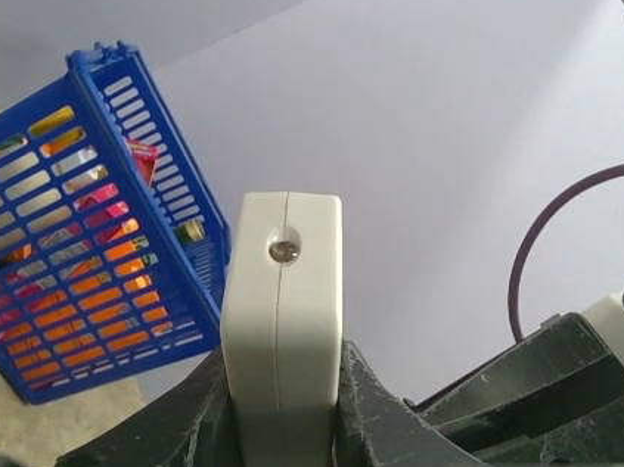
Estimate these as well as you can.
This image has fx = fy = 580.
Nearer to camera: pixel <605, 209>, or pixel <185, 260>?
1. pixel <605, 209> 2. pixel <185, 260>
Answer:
2
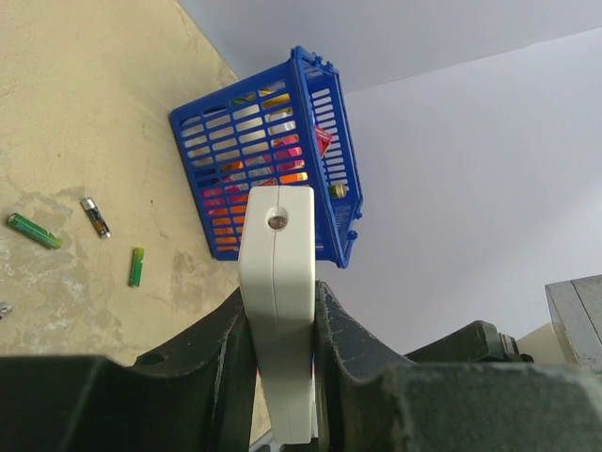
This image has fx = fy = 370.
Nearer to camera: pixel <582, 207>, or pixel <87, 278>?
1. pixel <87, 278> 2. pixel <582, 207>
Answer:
1
